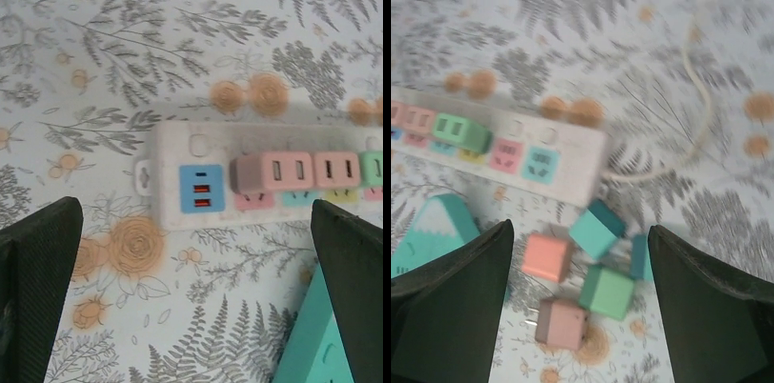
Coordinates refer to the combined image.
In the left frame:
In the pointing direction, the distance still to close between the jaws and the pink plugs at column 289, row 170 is 69 mm.
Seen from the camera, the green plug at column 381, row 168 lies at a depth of 270 mm.
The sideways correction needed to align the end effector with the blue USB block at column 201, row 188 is 5 mm to the right.
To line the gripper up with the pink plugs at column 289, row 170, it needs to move 61 mm to the right.
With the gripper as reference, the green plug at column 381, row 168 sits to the right.
